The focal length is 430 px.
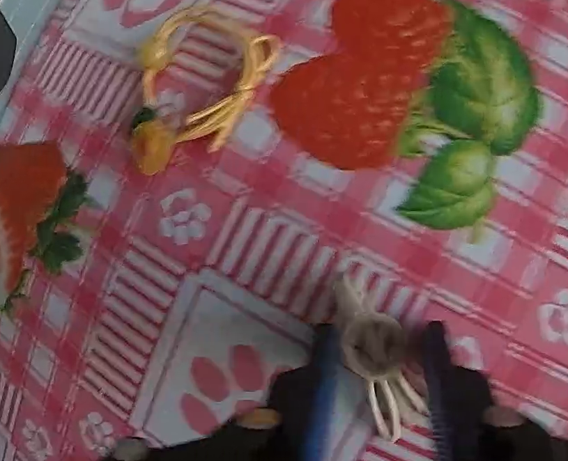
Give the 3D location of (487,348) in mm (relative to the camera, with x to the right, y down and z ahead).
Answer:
(61, 37, 117)

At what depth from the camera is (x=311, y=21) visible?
14.4 centimetres

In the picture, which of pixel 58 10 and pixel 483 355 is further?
pixel 58 10

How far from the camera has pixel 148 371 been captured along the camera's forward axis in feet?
0.470

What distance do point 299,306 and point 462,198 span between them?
0.201 ft

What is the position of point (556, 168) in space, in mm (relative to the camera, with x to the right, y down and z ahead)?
(88, -21, 118)

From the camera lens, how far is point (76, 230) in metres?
0.156

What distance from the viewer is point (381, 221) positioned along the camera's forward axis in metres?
0.129

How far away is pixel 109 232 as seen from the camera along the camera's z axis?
0.152 meters

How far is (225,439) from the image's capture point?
7.6 cm

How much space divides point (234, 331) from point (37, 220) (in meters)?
0.100

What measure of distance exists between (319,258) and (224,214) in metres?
0.035

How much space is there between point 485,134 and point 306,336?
87 millimetres

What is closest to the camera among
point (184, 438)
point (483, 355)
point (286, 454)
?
point (286, 454)

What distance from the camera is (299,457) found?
2.84 inches

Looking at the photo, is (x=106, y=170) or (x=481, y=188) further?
(x=106, y=170)

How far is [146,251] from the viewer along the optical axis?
14.7 cm
